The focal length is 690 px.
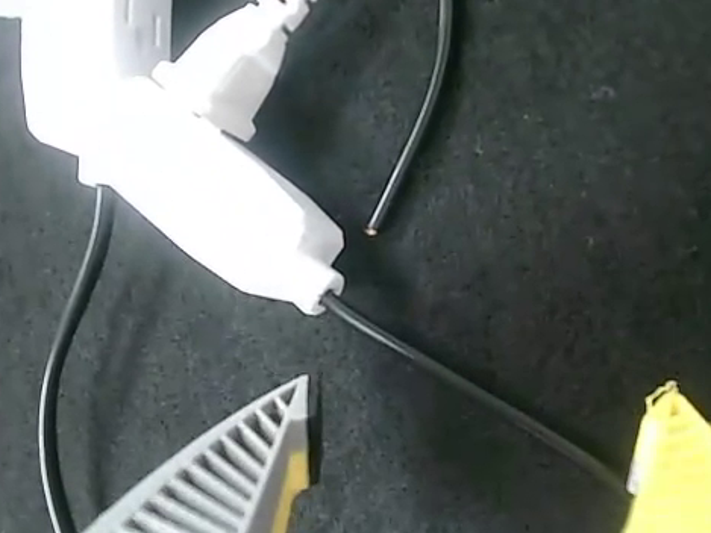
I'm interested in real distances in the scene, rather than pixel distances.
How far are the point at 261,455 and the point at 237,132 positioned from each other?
2.62 inches

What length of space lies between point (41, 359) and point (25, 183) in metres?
0.044

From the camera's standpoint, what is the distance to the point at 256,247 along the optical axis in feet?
0.416

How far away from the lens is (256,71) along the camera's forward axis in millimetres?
138

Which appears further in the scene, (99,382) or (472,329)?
(99,382)

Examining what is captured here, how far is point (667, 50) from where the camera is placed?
12.8 cm

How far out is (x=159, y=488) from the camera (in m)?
0.095

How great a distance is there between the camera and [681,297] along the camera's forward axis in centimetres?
12.4

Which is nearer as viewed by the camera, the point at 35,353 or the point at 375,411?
the point at 375,411

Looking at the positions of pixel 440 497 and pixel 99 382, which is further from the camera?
pixel 99 382

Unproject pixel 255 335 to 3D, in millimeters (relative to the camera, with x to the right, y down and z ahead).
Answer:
(-22, 15, 150)

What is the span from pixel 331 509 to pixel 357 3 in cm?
10.6

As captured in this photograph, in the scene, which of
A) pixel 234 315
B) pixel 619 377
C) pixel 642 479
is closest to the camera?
pixel 642 479

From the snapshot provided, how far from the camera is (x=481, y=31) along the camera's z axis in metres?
0.139

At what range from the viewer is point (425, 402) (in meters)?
0.137

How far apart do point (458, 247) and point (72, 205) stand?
0.096 meters

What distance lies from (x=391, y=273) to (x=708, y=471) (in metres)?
0.067

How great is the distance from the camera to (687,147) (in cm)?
12.5

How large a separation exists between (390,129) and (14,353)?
0.109 m

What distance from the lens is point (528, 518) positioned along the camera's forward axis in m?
0.129

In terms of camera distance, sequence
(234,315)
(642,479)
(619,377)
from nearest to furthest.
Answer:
(642,479) < (619,377) < (234,315)

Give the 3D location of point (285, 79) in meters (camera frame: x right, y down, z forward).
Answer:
(-0.015, -0.041, 0.152)

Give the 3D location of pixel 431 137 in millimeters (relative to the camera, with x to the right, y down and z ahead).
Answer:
(15, -26, 141)
